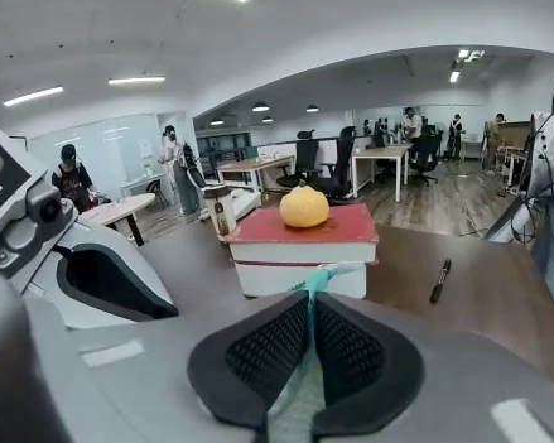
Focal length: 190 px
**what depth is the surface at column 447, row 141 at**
3.93 m

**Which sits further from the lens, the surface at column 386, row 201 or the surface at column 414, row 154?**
the surface at column 414, row 154

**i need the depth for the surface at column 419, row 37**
1.29 m

